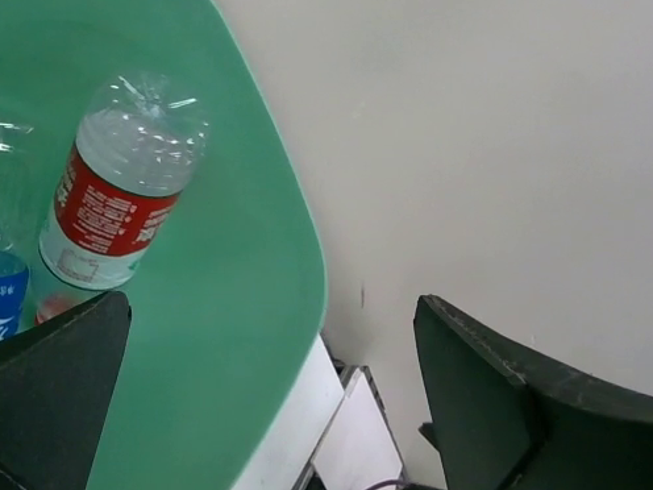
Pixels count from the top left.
Which one is closer up, the surface at (519,336) or the surface at (171,374)? Tell me briefly. The surface at (171,374) sits closer.
Quick one: the surface at (332,275) or the surface at (645,215), which is farther out from the camera? Tell me briefly. Probably the surface at (332,275).
What is the depth value of the surface at (80,11)? Report lengths in cm. Round it. Tell me briefly. 24 cm, roughly.
